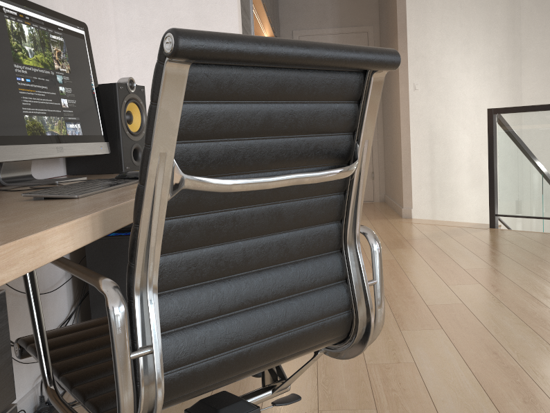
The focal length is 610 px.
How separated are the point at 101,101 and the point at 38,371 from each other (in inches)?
37.6

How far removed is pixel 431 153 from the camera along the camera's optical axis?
20.1 ft

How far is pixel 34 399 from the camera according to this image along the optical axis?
1.96 m

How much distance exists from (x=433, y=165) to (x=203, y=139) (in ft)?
18.2

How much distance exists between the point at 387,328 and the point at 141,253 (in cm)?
198

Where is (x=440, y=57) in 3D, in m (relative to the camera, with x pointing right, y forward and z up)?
(1.67, 6.16, 1.51)

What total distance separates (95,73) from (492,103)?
5.67 meters

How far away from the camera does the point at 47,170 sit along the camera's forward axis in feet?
7.09

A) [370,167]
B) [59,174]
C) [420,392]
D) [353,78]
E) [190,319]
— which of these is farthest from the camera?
[370,167]

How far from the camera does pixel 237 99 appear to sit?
910mm

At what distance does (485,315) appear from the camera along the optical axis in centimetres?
277

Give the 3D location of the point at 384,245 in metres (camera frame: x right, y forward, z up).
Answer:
(0.83, 4.63, -0.30)

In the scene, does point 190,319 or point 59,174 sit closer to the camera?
point 190,319

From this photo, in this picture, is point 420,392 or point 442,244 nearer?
point 420,392

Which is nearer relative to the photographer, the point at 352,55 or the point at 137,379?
the point at 137,379

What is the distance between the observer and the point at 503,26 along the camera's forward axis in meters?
6.97

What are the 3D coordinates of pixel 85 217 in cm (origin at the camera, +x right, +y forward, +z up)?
(-28, 90, -2)

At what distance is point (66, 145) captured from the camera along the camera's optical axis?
190 cm

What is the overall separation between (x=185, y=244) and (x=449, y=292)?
8.27 feet

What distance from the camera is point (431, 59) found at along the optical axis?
6.07 meters

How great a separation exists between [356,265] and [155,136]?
0.52 m

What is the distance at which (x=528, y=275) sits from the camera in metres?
3.47

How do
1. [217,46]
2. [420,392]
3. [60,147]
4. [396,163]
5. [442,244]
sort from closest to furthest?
[217,46] < [60,147] < [420,392] < [442,244] < [396,163]
